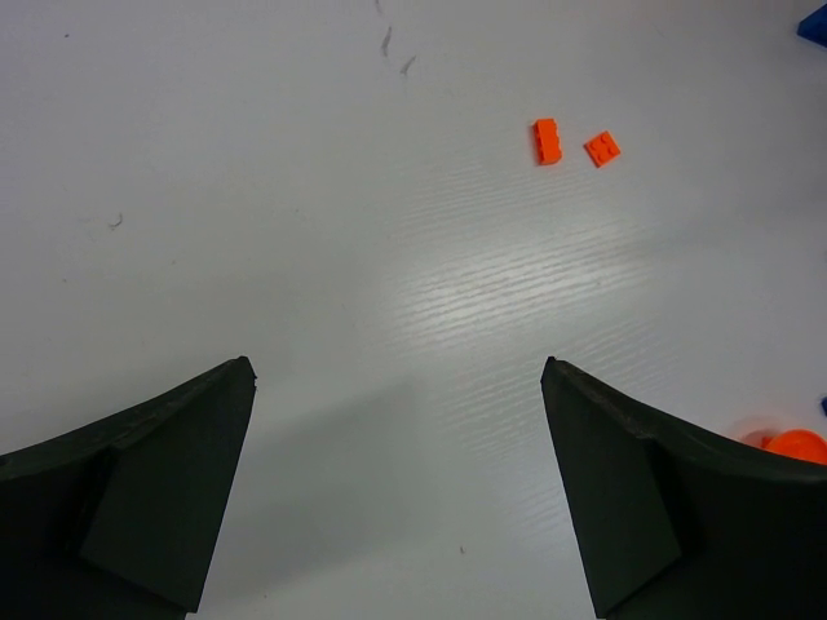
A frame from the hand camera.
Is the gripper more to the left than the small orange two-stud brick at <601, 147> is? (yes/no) Yes
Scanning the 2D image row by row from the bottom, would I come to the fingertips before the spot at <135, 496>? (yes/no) No
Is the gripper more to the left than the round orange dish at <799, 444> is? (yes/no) Yes
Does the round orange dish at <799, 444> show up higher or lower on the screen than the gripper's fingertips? Lower
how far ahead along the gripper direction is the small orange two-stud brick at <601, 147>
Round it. 18 cm
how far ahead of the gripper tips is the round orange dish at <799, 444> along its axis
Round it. 4 cm
